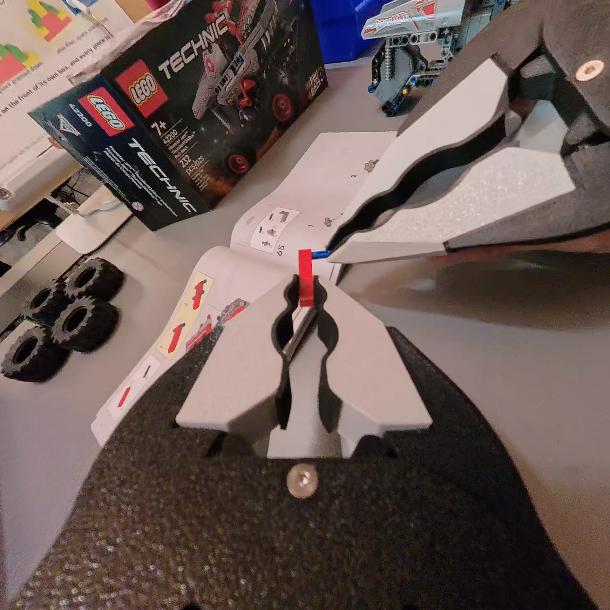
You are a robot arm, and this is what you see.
Ranking the surface at (149, 58) and the surface at (562, 393) by depth, the farther comes out as the surface at (149, 58).
Ranking the surface at (180, 19) and the surface at (397, 258) by depth, the farther comes out as the surface at (180, 19).
Ranking the surface at (40, 380) and the surface at (528, 142) by depth, the farther comes out as the surface at (40, 380).
From the viewpoint of this photo, the surface at (453, 70) is 10.8 cm away.
The distance from the surface at (453, 70) to the surface at (528, 142) is 4.4 cm.
Straight-line distance, the surface at (180, 19) to the surface at (397, 258): 28.9 cm.
